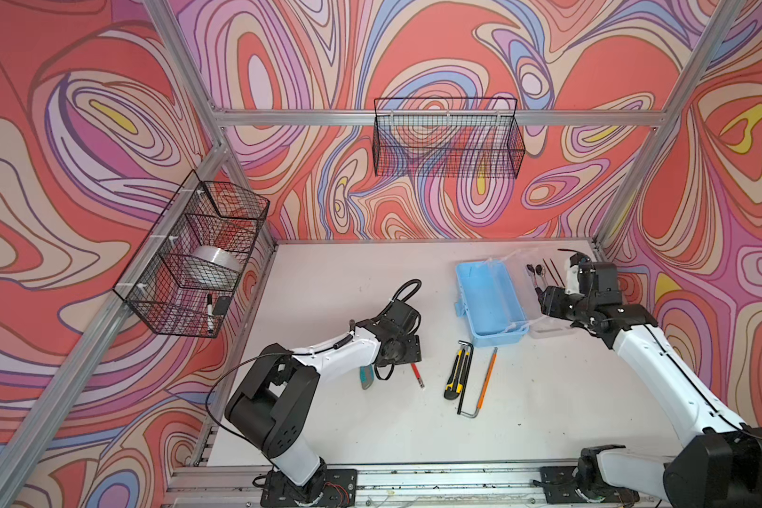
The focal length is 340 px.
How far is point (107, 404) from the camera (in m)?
0.612
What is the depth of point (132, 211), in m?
0.672
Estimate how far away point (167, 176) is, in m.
0.767
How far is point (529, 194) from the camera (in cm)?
114.5
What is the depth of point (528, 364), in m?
0.941
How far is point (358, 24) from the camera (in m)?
0.788
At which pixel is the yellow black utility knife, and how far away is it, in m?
(455, 385), 0.887 m
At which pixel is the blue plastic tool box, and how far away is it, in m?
(492, 313), 1.041 m
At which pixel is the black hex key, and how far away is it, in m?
(470, 357), 0.947 m
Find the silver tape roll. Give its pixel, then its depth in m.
(207, 256), 0.749 m
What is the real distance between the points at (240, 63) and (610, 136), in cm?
100.3
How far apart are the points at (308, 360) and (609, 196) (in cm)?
109.9
